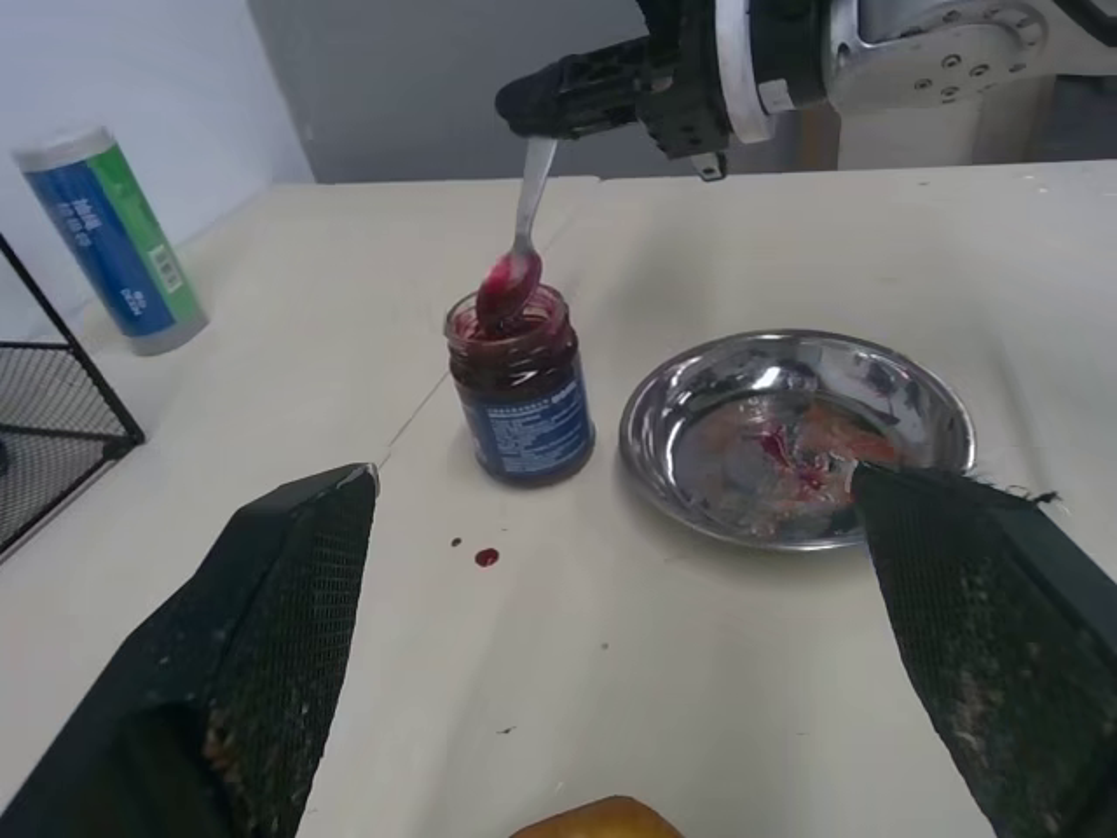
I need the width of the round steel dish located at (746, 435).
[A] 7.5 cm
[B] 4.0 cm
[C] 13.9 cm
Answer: [C] 13.9 cm
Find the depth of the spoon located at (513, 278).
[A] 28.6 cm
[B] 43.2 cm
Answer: [A] 28.6 cm
